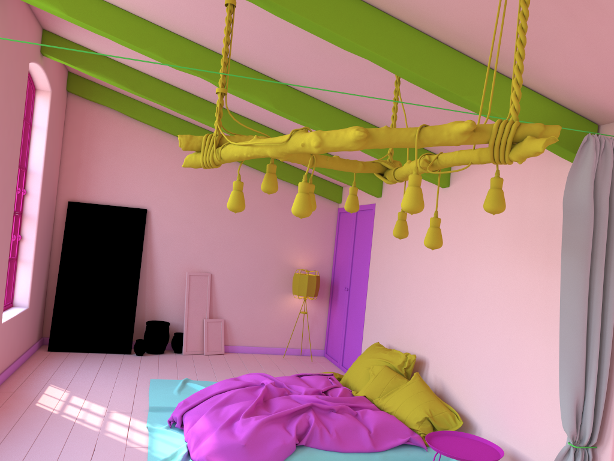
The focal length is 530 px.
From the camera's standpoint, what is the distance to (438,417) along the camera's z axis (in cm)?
487

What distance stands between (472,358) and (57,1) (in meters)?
4.91

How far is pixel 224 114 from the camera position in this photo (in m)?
6.85

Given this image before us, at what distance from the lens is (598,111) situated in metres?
3.57

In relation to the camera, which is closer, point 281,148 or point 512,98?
point 512,98

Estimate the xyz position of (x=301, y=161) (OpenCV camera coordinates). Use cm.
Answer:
(-3, -46, 322)

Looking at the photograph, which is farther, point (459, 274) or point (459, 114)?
point (459, 274)

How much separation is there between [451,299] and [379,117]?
6.46 ft

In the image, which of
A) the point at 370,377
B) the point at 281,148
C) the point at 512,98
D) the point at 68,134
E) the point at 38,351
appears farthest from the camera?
the point at 68,134

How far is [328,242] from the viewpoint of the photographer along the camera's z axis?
30.2 ft

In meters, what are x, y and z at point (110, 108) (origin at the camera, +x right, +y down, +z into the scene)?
(-3.05, -1.98, 8.24)

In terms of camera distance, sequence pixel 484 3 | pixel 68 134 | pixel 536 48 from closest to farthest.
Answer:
pixel 484 3 → pixel 536 48 → pixel 68 134

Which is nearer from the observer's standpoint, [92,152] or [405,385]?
[405,385]

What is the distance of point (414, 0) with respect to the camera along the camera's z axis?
121 inches

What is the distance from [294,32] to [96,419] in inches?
159

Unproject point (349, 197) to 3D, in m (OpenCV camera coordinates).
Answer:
(0.28, -0.26, 3.56)

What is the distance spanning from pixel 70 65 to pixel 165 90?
1.12 metres

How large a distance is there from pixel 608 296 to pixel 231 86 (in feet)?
11.8

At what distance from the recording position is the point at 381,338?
698 centimetres

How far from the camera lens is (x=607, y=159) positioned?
11.2ft

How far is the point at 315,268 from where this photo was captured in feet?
30.0

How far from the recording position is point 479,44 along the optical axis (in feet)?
10.8

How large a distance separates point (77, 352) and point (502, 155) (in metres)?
7.14
